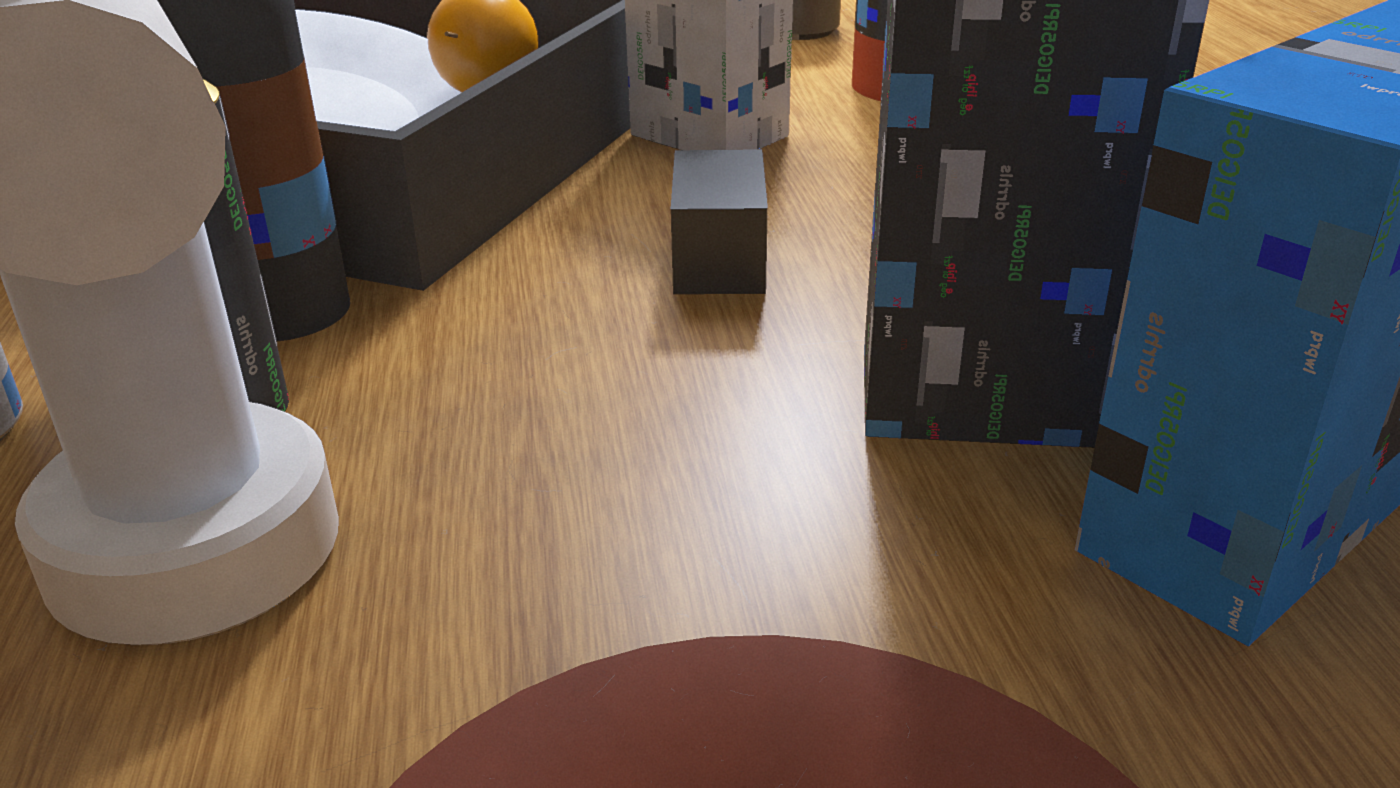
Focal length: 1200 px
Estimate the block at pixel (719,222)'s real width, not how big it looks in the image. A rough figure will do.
43 mm

